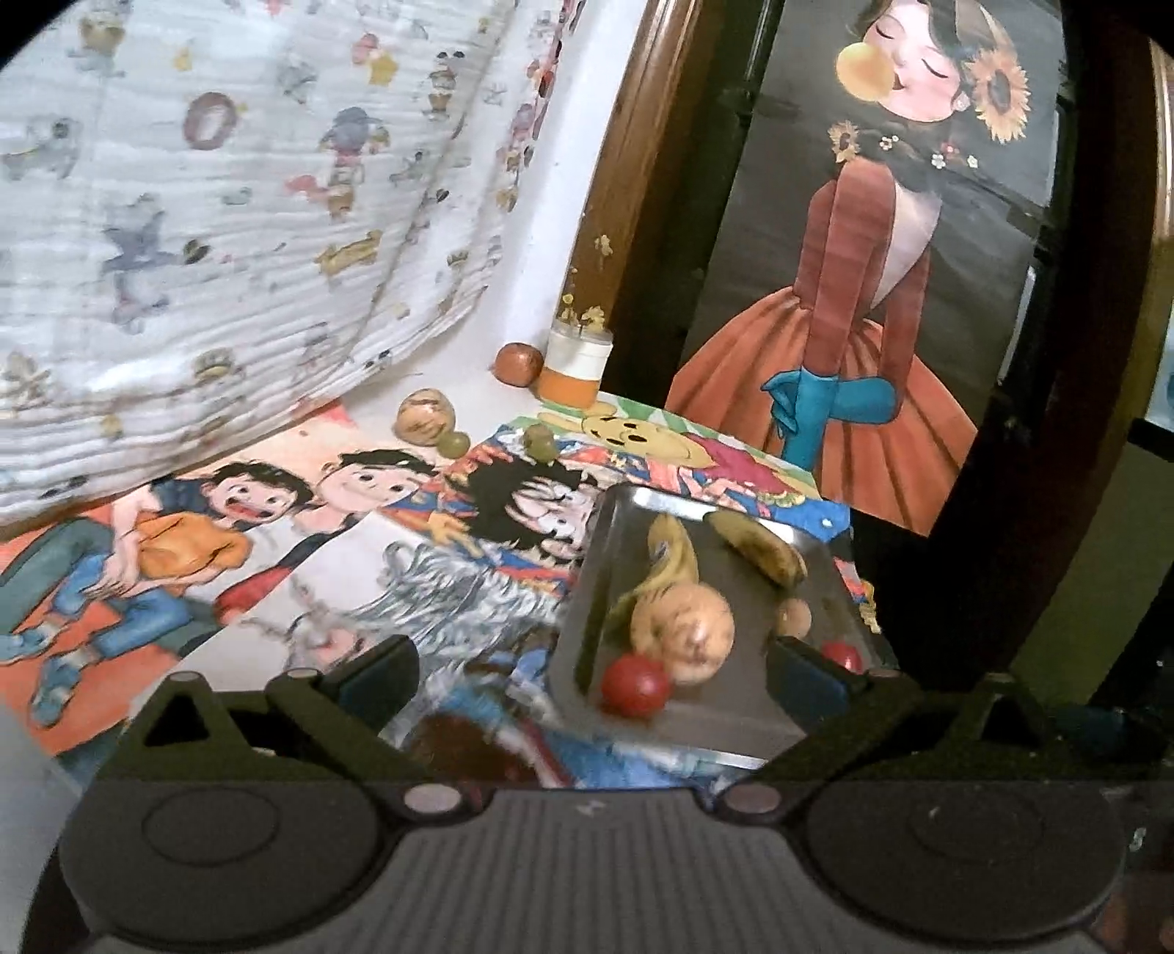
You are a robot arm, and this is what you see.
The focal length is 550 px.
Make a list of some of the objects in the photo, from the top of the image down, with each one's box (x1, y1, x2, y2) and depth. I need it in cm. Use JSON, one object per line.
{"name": "anime poster", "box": [666, 0, 1065, 534], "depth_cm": 86.7}
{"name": "woman poster", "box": [666, 0, 1047, 534], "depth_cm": 91.7}
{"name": "anime poster", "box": [385, 399, 850, 596], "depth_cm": 41.3}
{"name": "small brown fruit", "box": [523, 423, 560, 463], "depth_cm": 52.5}
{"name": "metal tray", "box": [548, 484, 892, 768], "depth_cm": 26.9}
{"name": "banana", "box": [704, 509, 807, 589], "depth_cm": 40.9}
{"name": "banana", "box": [603, 514, 699, 635], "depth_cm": 34.8}
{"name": "anime poster", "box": [181, 514, 739, 790], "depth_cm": 22.4}
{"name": "small brown fruit", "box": [776, 597, 812, 639], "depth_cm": 33.5}
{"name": "red tomato", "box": [820, 641, 864, 674], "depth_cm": 29.6}
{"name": "red tomato", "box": [600, 653, 671, 718], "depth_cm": 24.6}

